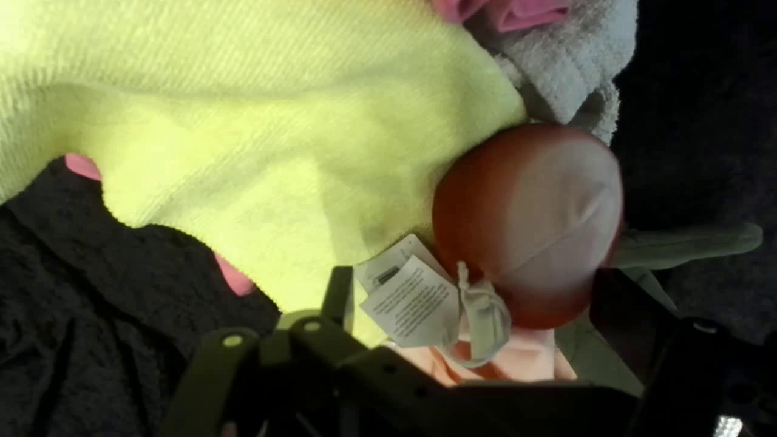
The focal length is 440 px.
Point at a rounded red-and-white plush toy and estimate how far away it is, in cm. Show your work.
Location: (533, 225)
Endpoints: (484, 277), (601, 141)
Size in the image = √((601 - 484)² + (277 - 141)²) = 179 px
Actual size ≈ 5.7 cm
Distance = focal length × actual size / size in the image = 440 × 5.7 / 179 = 14.0 cm
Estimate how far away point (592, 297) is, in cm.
15.8
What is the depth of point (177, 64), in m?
0.118
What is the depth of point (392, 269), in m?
0.172
